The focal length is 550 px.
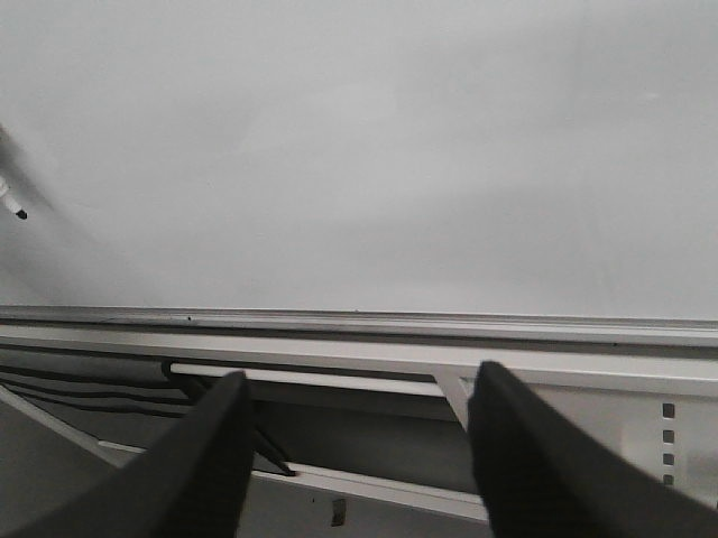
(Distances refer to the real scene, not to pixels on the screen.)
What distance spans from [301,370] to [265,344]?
0.05 m

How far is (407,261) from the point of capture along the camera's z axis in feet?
1.05

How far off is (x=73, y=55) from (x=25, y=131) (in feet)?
0.26

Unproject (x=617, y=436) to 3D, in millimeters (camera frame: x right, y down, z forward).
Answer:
(201, 142, 438)

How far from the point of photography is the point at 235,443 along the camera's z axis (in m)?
0.10

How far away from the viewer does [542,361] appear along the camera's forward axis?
0.35 metres

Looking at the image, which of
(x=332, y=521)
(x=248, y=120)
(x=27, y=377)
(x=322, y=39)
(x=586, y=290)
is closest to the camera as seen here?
(x=322, y=39)

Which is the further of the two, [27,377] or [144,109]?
[27,377]

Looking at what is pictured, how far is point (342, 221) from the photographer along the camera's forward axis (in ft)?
1.01

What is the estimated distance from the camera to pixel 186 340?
488 millimetres

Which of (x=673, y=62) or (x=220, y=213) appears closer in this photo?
(x=673, y=62)

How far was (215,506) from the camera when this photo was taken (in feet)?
0.29

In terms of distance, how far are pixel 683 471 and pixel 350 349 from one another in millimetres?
302

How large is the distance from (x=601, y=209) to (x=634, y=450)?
292mm

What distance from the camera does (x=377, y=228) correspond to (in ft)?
1.00

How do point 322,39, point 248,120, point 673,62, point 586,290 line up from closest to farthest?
point 673,62, point 322,39, point 248,120, point 586,290

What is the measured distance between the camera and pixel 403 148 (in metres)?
0.26

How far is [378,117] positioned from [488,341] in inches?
7.48

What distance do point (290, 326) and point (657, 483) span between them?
13.28 inches

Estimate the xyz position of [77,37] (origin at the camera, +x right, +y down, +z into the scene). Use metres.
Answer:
(-0.134, -0.103, 0.260)

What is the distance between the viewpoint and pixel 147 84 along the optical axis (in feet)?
0.88

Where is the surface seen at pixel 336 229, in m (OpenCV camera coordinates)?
(-0.016, -0.016, 0.315)
